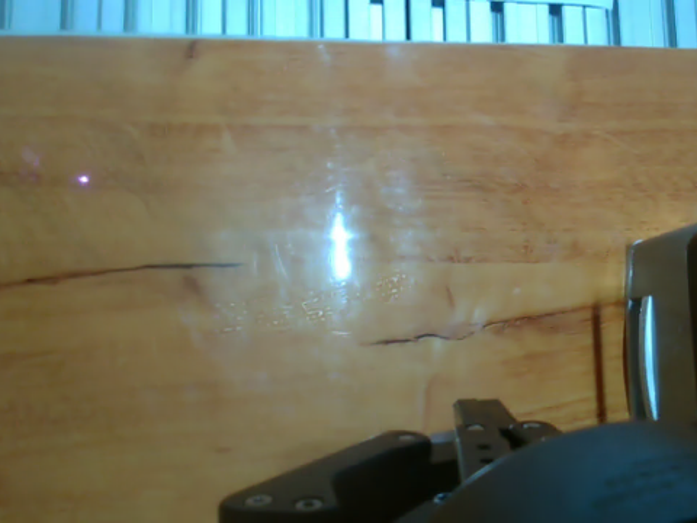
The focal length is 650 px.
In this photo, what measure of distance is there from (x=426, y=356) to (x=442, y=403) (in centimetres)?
3.4

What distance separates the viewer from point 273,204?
0.473 m

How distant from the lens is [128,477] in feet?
1.468

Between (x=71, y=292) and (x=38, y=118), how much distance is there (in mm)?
127

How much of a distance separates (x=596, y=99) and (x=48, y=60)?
1.315ft

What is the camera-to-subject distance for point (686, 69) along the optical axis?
19.46 inches

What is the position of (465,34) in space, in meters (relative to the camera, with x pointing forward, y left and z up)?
(0.496, -0.088, 0.172)

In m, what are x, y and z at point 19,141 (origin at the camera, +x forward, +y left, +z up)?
(0.472, 0.231, 0.084)

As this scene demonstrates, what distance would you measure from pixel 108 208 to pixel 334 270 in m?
0.165

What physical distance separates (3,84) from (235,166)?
173 millimetres

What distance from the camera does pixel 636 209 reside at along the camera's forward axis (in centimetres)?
48.1

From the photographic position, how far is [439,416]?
460 mm

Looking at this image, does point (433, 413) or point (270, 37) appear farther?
point (270, 37)

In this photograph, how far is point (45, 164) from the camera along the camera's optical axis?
0.470m

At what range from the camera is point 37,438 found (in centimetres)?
44.8

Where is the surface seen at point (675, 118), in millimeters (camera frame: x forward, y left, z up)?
(490, -247, 108)

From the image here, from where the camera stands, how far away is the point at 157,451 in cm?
45.0

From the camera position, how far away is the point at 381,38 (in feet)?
1.618

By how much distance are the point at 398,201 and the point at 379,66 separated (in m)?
0.102

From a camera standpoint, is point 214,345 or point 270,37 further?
point 270,37
